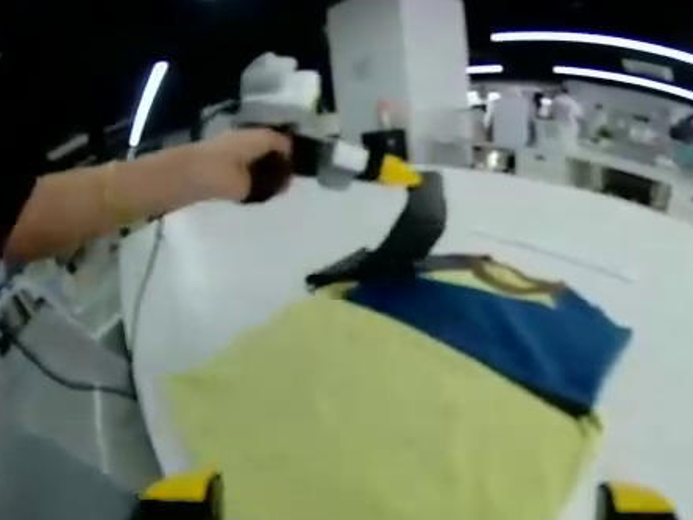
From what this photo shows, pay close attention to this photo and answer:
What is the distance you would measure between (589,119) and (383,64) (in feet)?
13.654

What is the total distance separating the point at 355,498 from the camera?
172 millimetres

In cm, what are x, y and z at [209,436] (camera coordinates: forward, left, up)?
(24.1, 12.7, -14.5)

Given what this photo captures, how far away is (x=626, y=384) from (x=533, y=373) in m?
0.097

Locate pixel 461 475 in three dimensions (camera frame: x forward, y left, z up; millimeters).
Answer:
(171, -72, -140)

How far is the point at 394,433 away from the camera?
217 mm

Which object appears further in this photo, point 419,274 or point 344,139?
point 344,139

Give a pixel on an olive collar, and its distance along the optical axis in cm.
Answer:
[508, 281], 37.9 cm

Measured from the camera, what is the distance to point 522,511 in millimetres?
134

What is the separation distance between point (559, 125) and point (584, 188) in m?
0.660

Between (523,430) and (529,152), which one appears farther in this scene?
(529,152)

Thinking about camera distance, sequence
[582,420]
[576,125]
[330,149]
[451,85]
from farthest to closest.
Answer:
[451,85] > [576,125] > [330,149] > [582,420]

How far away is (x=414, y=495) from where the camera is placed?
0.543ft

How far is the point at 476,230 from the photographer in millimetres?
574

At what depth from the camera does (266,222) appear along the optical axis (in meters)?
0.851

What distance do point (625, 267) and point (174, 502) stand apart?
0.585 m

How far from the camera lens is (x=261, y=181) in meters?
0.285

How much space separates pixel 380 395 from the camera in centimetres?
25.4
